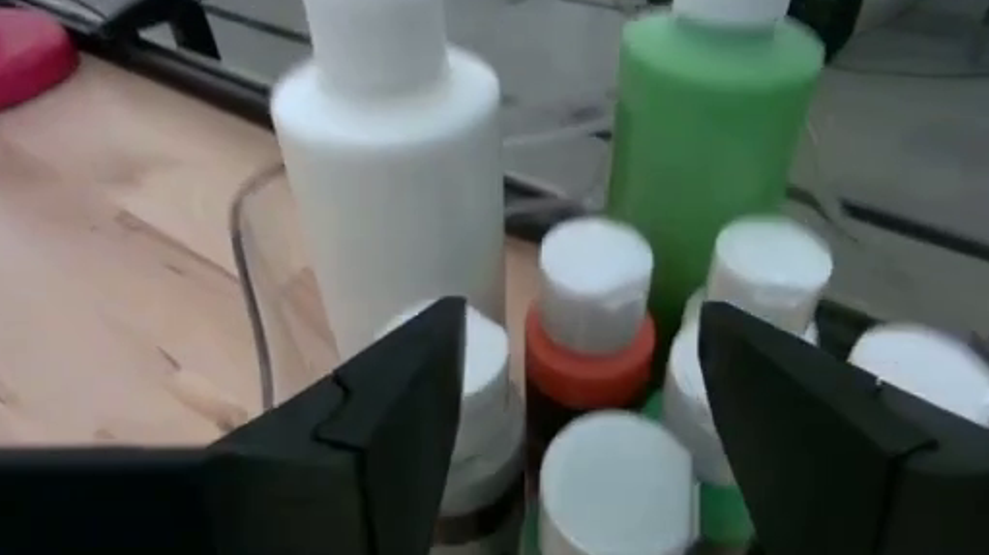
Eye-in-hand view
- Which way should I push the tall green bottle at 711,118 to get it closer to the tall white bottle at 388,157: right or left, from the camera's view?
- left
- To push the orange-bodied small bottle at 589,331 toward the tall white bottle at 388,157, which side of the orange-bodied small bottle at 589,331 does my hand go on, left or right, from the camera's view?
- right
